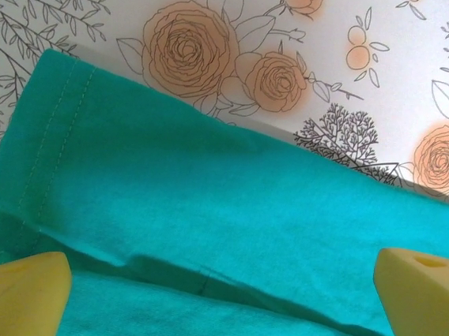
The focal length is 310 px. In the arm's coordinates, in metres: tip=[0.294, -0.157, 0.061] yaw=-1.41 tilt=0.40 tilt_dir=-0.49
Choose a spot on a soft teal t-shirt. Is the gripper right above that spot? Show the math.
Soft teal t-shirt: at (201, 228)
Going straight down, the gripper lands at: (198, 219)
Gap right in the image ≈ 0.001 m
Gap up in the image ≈ -0.004 m
Image right, in the arm's axes = (cos(yaw), sin(yaw)) = (cos(-1.41), sin(-1.41)) = (0.160, -0.987)
Image up, in the arm's axes = (-sin(yaw), cos(yaw)) = (0.987, 0.160)
Move = gap right · image right + gap up · image up = 0.001 · (0.160, -0.987) + (-0.004) · (0.987, 0.160) = (-0.004, -0.002) m
Target = tip + move = (0.294, -0.157) + (-0.004, -0.002) = (0.290, -0.159) m
Length of the move = √((-0.004)² + (-0.002)²) = 0.004 m
Lined up (within 0.02 m)? 0.004 < 0.02, so yes
